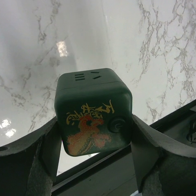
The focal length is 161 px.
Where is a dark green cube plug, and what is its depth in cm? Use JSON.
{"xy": [94, 112], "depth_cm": 10.6}
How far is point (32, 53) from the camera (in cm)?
18.0
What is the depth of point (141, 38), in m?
0.24
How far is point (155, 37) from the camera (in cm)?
25.3
